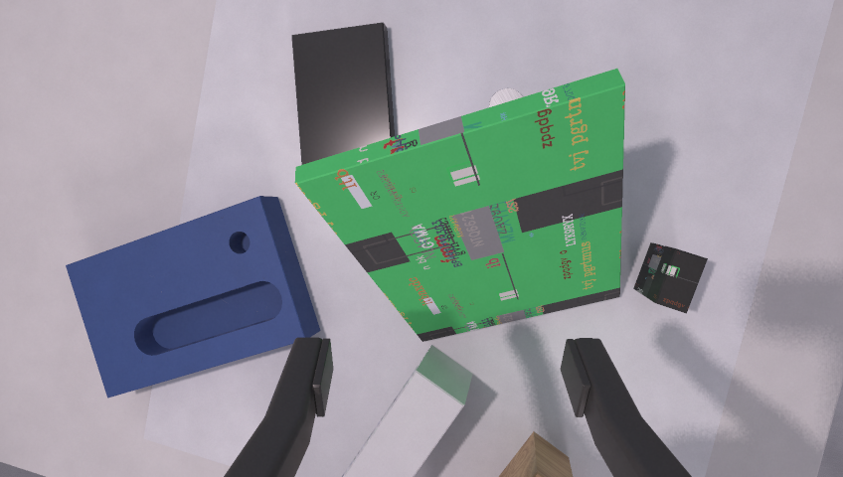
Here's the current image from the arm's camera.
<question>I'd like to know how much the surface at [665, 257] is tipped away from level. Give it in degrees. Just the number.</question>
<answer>90</answer>
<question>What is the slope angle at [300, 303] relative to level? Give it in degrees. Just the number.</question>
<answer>90</answer>
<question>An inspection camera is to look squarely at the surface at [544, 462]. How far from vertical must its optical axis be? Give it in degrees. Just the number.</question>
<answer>90</answer>
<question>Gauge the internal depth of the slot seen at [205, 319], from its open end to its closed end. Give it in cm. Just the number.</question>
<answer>1.9</answer>
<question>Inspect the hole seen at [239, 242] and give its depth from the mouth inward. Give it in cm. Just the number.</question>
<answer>1.5</answer>
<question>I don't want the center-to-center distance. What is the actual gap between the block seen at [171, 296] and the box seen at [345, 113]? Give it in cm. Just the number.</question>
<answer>3.0</answer>
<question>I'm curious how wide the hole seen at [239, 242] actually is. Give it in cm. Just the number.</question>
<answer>1.5</answer>
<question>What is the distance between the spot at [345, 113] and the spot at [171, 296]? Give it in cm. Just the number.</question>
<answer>17.4</answer>
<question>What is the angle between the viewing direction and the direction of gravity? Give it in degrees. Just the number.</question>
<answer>11</answer>
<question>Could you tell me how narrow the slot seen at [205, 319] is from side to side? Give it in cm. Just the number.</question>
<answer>2.7</answer>
